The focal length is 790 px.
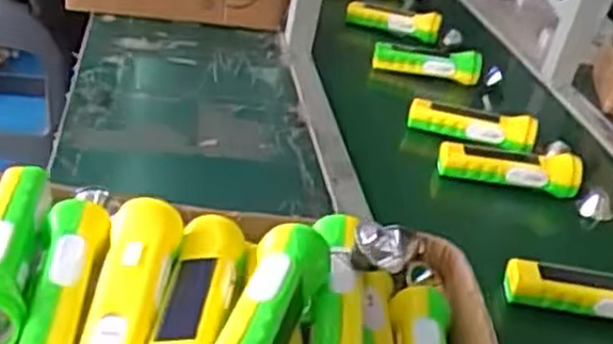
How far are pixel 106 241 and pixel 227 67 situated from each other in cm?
53.5

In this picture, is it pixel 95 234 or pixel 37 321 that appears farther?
pixel 95 234

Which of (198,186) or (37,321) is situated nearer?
(37,321)

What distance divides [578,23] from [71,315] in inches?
41.75

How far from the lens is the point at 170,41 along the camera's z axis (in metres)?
1.125

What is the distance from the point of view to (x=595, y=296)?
0.739 metres

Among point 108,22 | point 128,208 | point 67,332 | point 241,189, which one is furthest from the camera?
point 108,22

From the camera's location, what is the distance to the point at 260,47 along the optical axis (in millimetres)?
1191

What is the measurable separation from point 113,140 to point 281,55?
0.365 metres

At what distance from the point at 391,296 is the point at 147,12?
762 mm

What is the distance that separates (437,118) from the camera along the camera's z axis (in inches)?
41.32

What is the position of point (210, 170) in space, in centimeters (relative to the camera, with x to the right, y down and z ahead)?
(-10.6, -0.1, 87.7)

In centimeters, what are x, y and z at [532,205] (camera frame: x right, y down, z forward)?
(27.2, 4.0, 96.7)

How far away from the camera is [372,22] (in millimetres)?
1399

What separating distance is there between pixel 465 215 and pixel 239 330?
564mm

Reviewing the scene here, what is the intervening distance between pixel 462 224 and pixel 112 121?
0.441 m

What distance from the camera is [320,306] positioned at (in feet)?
1.818

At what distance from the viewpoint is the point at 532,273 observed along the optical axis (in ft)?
2.469

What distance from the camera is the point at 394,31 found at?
1400 millimetres

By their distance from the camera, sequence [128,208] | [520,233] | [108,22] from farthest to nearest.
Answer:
[108,22] → [520,233] → [128,208]

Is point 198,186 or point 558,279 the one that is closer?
point 558,279

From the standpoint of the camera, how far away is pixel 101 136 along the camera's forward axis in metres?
0.878

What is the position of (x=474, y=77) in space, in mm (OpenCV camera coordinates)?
(254, -143, 1212)
